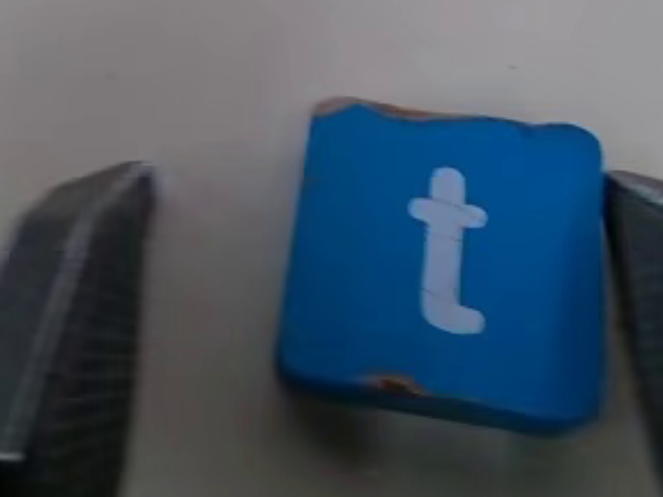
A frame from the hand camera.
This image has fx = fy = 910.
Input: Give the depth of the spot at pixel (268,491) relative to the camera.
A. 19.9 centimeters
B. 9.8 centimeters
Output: B. 9.8 centimeters
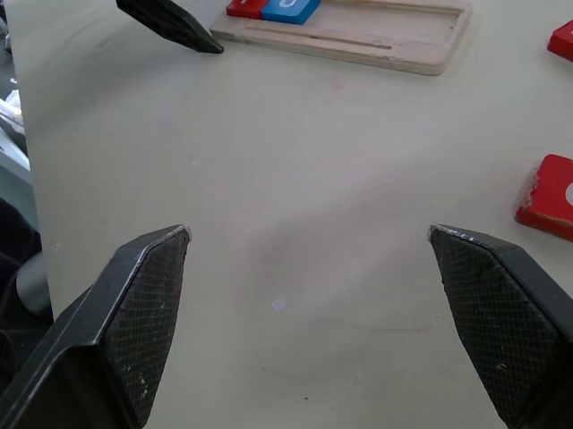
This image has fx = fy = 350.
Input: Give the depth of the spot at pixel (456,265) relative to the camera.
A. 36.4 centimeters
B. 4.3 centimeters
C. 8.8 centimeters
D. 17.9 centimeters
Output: C. 8.8 centimeters
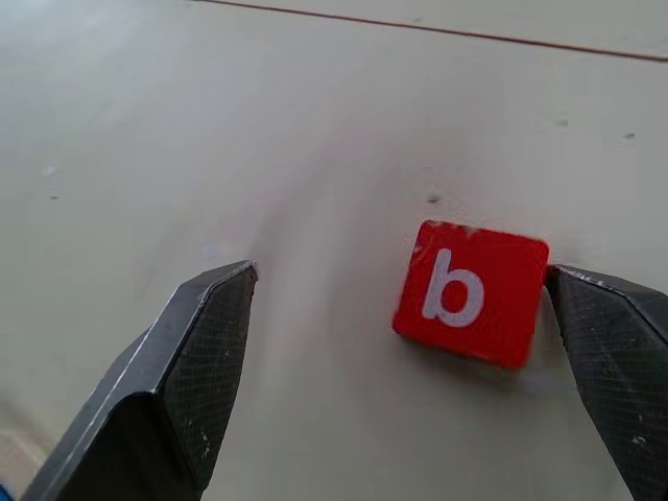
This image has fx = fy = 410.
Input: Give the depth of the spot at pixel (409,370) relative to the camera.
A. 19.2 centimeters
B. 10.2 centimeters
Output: B. 10.2 centimeters
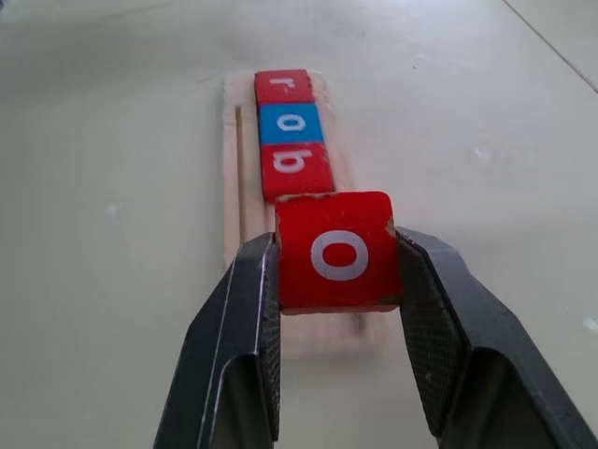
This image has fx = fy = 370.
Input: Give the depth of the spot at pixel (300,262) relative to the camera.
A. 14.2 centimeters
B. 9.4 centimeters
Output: B. 9.4 centimeters
